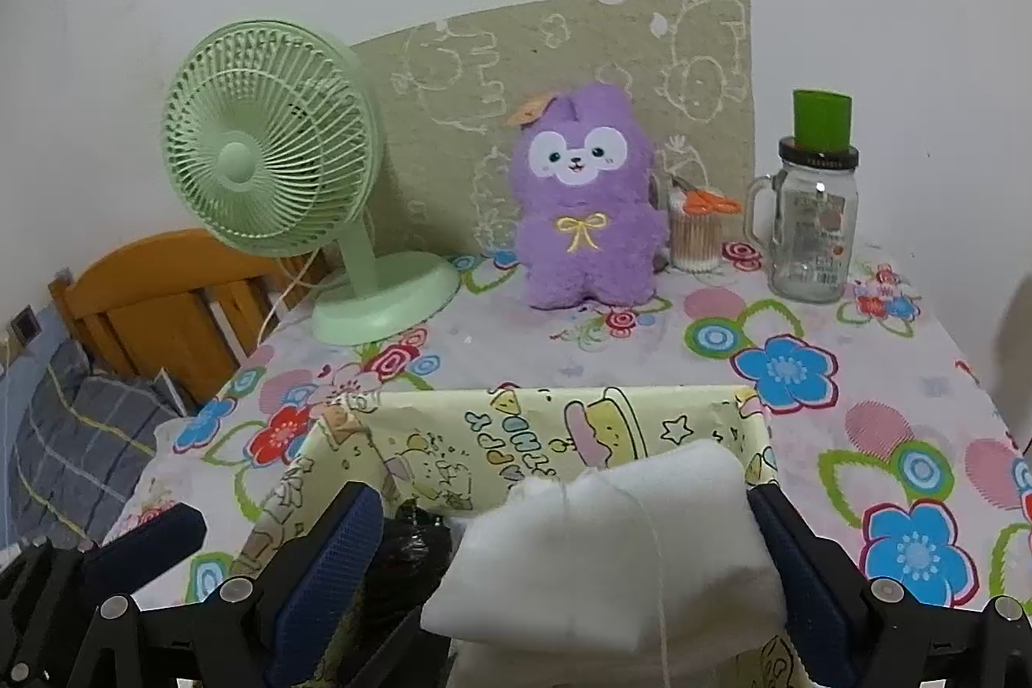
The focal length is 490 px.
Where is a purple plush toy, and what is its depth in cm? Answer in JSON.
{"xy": [584, 196], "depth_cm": 40.8}
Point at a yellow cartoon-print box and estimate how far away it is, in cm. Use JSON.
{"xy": [407, 439], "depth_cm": 22.7}
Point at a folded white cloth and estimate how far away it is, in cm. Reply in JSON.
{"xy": [612, 565], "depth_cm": 9.3}
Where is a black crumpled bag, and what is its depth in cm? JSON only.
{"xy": [407, 550], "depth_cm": 21.0}
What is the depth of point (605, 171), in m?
0.41
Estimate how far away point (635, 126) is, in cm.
42.8
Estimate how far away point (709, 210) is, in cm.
40.2
